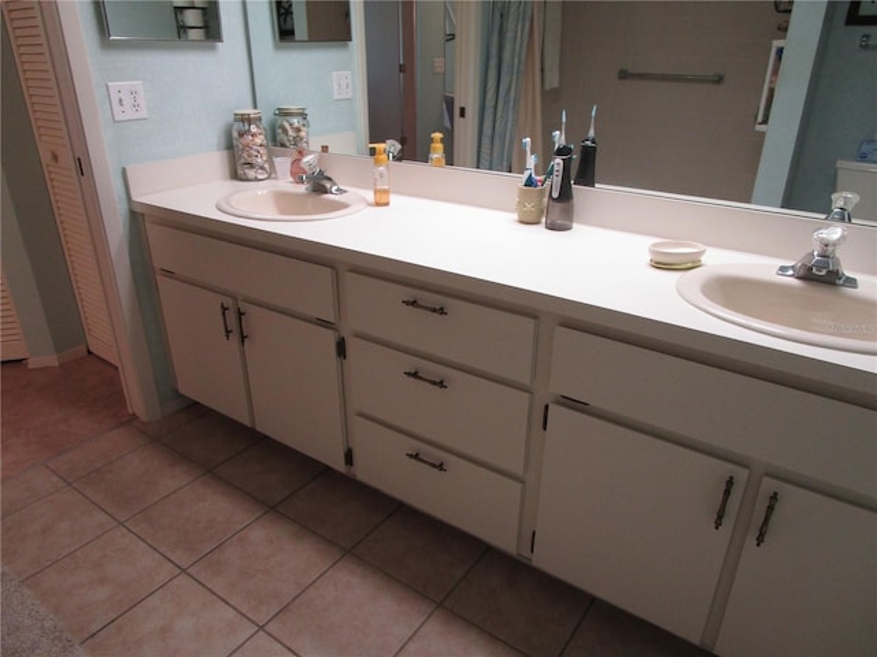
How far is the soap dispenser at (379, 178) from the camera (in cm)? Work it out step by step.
Edges: (378, 142), (382, 206)
Actual size across the line of sight ≈ 20.0 cm
Size in the image = sqrt((382 - 378)^2 + (206 - 142)^2) = 64 px
Focal length ≈ 620 px
Distance = focal length * actual size / size in the image = 620 * 20.0 / 64 = 193.8 cm
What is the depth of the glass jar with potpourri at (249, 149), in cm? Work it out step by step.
Edges: (246, 109), (254, 181)
Actual size across the line of sight ≈ 25.8 cm
Size in the image = sqrt((254 - 246)^2 + (181 - 109)^2) = 72 px
Distance = focal length * actual size / size in the image = 620 * 25.8 / 72 = 222.2 cm
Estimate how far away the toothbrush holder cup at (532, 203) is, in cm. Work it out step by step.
Edges: (531, 187), (531, 225)
Actual size across the line of sight ≈ 10.4 cm
Size in the image = 225 - 187 = 38 px
Distance = focal length * actual size / size in the image = 620 * 10.4 / 38 = 169.7 cm
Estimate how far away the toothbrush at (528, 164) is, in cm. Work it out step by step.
Edges: (528, 137), (527, 186)
Actual size across the line of sight ≈ 13.8 cm
Size in the image = sqrt((528 - 527)^2 + (186 - 137)^2) = 49 px
Distance = focal length * actual size / size in the image = 620 * 13.8 / 49 = 174.6 cm
